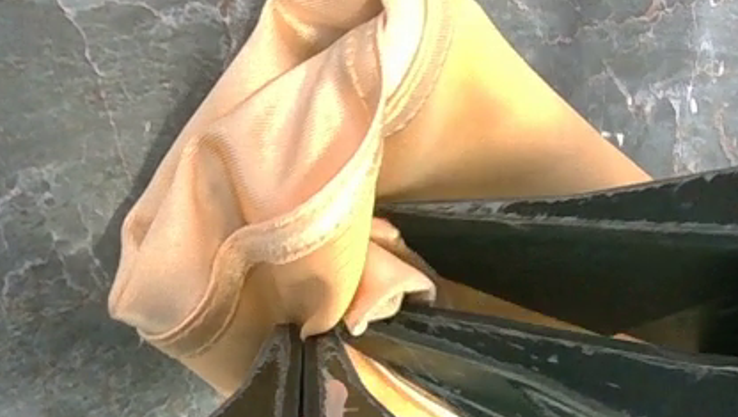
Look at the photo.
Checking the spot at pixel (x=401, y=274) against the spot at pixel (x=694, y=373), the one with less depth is the spot at pixel (x=694, y=373).
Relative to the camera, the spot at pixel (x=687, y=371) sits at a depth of 11.0 cm.
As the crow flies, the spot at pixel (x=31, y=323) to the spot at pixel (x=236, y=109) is 5.1 cm.
